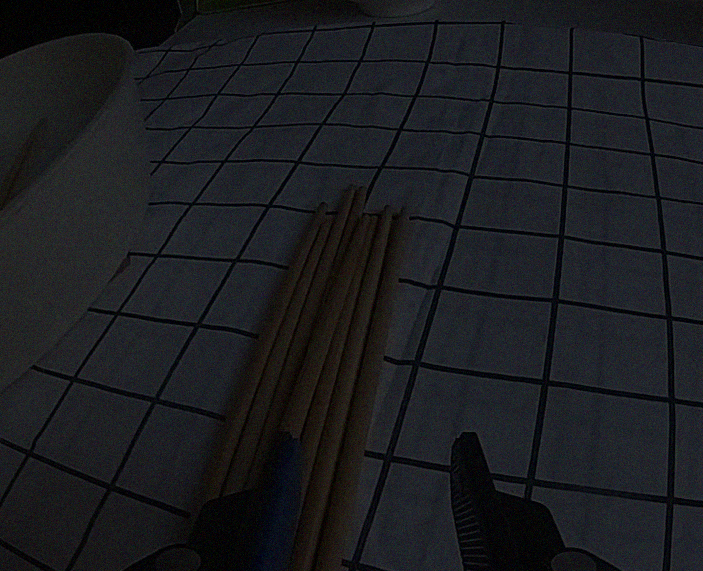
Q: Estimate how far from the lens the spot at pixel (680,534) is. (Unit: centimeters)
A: 14.9
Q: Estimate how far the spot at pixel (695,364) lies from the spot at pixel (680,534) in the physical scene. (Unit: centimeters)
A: 6.8
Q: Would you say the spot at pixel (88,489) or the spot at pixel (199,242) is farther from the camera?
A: spot at pixel (199,242)
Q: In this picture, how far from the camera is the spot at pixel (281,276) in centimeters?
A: 25.5
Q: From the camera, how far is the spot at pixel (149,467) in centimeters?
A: 19.7
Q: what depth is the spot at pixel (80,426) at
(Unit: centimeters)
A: 21.4
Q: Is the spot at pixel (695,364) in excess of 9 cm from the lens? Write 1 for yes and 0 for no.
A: 1
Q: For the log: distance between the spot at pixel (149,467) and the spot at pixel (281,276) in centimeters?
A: 10.0
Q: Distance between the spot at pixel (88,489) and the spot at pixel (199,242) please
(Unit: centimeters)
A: 13.3
